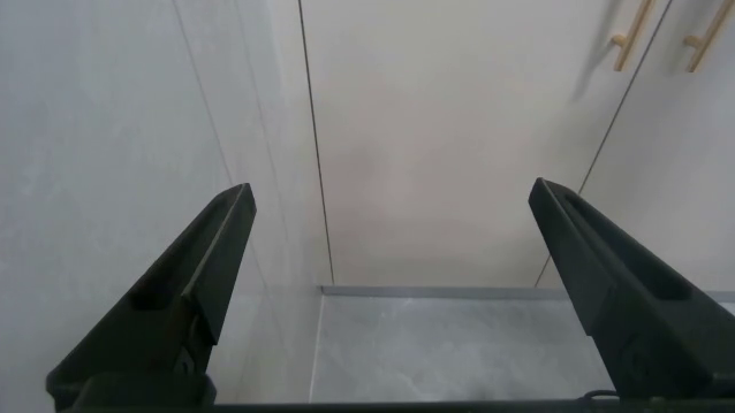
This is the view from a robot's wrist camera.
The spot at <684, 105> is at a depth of 48.4 cm.
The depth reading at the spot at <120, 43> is 16.7 cm.
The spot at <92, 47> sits 15.2 cm from the camera.
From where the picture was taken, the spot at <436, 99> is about 47.1 cm away.
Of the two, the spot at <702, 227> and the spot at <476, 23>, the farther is the spot at <702, 227>.
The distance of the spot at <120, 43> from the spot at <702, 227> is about 85.3 cm.
